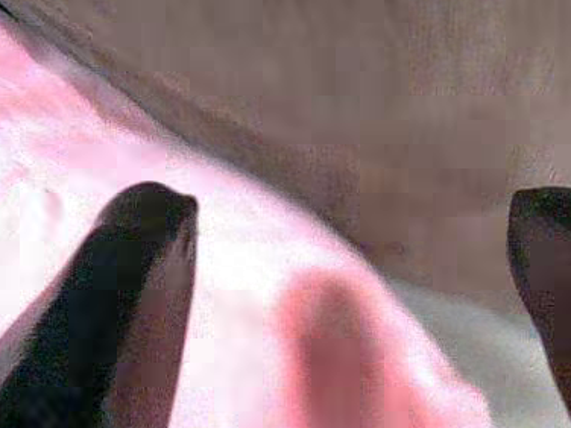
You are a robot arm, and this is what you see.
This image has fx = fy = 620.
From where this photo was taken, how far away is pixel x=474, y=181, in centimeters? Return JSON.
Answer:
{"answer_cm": 16}
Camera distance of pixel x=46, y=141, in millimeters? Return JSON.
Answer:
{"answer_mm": 183}
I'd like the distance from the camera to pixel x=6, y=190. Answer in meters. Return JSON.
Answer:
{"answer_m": 0.17}
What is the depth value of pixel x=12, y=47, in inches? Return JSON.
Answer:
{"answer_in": 8}
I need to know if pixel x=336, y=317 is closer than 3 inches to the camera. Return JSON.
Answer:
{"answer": false}
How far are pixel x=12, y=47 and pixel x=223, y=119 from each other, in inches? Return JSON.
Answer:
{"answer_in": 3}
